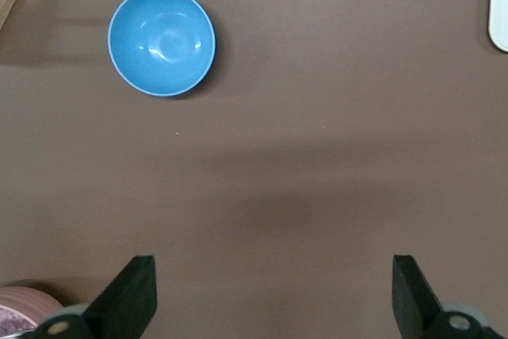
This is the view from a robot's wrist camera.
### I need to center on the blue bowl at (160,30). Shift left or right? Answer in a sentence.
For the blue bowl, it's left.

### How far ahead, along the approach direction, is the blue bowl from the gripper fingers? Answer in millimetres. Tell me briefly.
Roughly 377mm ahead of the tips.

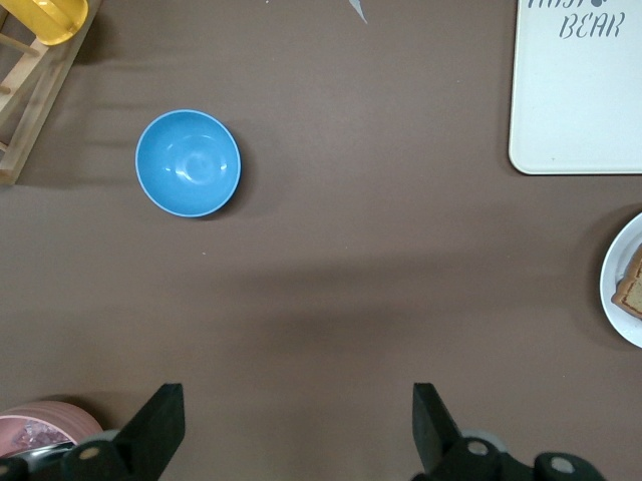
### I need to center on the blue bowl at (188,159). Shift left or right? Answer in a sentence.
For the blue bowl, it's left.

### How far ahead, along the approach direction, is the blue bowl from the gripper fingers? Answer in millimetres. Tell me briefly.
Roughly 375mm ahead of the tips.

